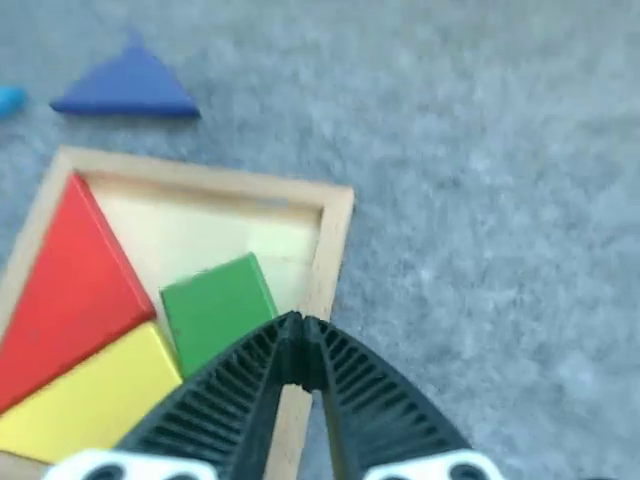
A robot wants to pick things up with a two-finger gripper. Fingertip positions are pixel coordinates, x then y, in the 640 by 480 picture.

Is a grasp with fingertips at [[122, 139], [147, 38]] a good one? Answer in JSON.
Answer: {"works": true}

